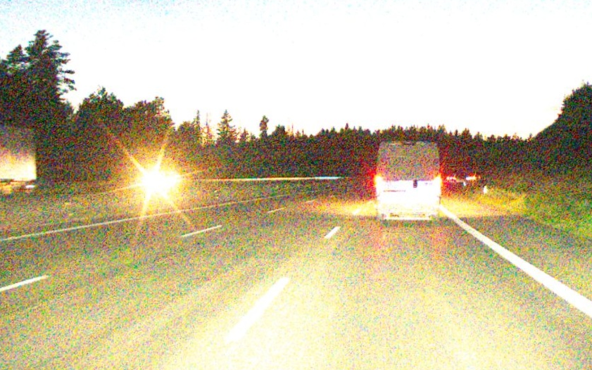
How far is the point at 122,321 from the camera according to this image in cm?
1201

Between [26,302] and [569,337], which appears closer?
[569,337]

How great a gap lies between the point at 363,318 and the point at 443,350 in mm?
2275

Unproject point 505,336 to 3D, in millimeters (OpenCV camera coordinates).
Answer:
(2017, 1394, 10835)

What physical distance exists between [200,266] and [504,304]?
22.1ft

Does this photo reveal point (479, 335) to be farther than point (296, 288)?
No

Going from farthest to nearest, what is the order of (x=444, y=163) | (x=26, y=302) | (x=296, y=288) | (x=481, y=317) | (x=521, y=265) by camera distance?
(x=444, y=163)
(x=521, y=265)
(x=296, y=288)
(x=26, y=302)
(x=481, y=317)

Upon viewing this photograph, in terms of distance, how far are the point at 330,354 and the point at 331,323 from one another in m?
1.91

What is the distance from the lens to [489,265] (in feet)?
64.0

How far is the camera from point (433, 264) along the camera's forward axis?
1940cm

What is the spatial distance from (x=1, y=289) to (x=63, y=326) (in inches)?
153

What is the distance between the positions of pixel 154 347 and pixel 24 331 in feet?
5.71

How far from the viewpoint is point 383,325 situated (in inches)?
469

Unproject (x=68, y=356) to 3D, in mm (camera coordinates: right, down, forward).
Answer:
(-1892, 1365, 9701)

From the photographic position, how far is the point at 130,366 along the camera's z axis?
9223 millimetres

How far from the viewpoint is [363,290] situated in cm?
1515

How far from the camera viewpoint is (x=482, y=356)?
9696 mm

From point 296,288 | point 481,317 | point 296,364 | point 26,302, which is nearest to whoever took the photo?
point 296,364

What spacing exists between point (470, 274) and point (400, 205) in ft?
51.4

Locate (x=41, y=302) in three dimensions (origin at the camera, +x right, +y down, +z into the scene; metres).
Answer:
(-3.00, 1.33, 13.77)

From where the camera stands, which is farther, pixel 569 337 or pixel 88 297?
pixel 88 297

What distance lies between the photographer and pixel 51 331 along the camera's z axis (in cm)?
1114

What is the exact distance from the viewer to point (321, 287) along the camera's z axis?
15624 mm
